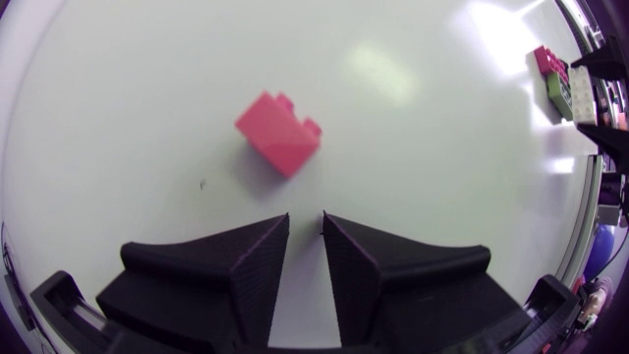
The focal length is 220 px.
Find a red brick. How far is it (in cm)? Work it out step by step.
Position in the image: (277, 133)
Opposite edges: (251, 104), (309, 158)
Size in the image = √((309 - 251)² + (158 - 104)²) = 79 px
Real size ≈ 3.2 cm
Distance from the camera = focal length × real size / size in the image = 220 × 3.2 / 79 = 8.9 cm
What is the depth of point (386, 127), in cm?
11.8
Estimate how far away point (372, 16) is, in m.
0.12
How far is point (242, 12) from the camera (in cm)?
12.0
